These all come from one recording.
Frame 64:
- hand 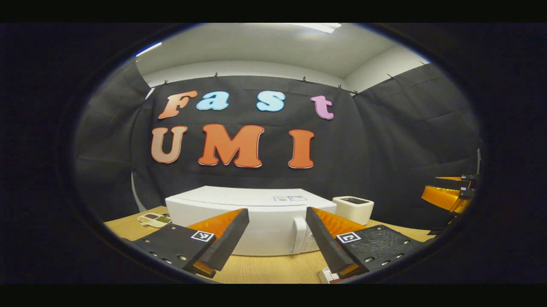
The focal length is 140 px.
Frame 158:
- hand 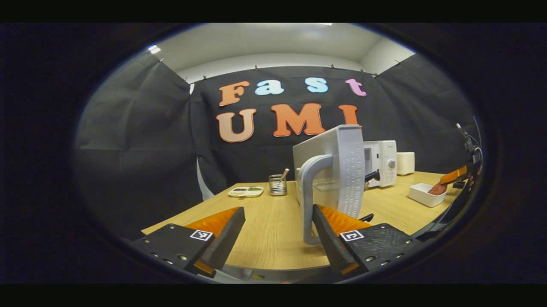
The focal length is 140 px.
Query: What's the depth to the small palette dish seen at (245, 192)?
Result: 0.613 metres
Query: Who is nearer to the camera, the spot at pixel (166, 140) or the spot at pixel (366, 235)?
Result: The spot at pixel (366, 235)
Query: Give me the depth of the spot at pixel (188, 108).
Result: 0.996 metres
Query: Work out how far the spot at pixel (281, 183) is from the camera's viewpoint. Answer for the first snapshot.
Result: 0.715 metres
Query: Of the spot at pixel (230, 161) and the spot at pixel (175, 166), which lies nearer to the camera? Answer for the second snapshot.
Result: The spot at pixel (175, 166)
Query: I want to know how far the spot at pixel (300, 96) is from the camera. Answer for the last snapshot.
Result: 0.955 metres
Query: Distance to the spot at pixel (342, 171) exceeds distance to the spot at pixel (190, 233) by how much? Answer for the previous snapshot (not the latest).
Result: 0.575 metres
